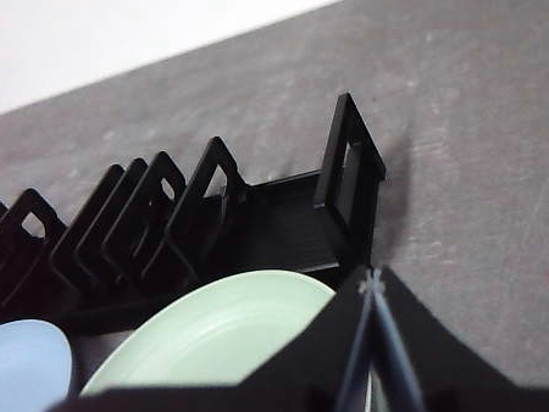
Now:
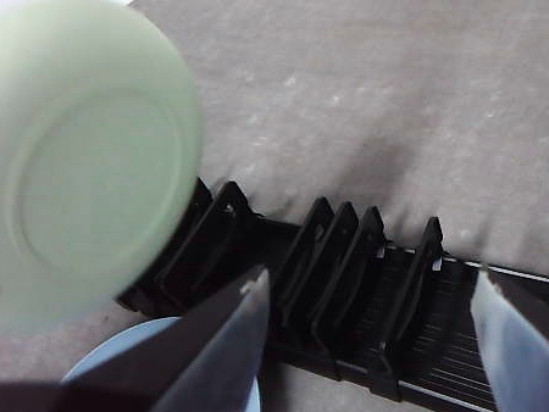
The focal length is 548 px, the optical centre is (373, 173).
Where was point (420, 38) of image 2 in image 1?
[225, 69]
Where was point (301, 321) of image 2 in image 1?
[97, 257]
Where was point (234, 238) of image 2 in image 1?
[48, 252]
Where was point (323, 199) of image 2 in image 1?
[117, 164]
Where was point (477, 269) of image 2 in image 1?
[278, 187]
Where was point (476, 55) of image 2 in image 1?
[272, 64]
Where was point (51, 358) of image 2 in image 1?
out of view
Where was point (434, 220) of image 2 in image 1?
[214, 136]
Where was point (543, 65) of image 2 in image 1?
[325, 52]
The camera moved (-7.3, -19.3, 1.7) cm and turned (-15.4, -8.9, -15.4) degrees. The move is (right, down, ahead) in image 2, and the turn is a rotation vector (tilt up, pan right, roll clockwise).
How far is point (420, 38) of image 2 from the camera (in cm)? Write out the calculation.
Match in image 1: (225, 69)
Lens distortion: small
Corrected for the turn = (225, 69) rotated by (15.4, 8.9, 15.4) degrees = (358, -118)
Shift in y = -118 - 38 = -156 px
Pixels from centre = -118 - 173 = -291 px
Depth = (focal length * move down - pixels from centre * move ahead) / shift = (548 * (-19.3) - (-291) * 1.7) / (-156) = (-10576.4 - (-494.7)) / (-156) = -10081.7 / (-156) = 64.6 cm
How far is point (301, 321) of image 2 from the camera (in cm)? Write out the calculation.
Match in image 1: (97, 257)
Lens distortion: small
Corrected for the turn = (97, 257) rotated by (15.4, 8.9, 15.4) degrees = (201, 48)
Shift in y = 48 - 321 = -273 px
Pixels from centre = 48 - 173 = -125 px
Depth = (focal length * move down - pixels from centre * move ahead) / shift = (548 * (-19.3) - (-125) * 1.7) / (-273) = (-10576.4 - (-212.5)) / (-273) = -10363.9 / (-273) = 38.0 cm
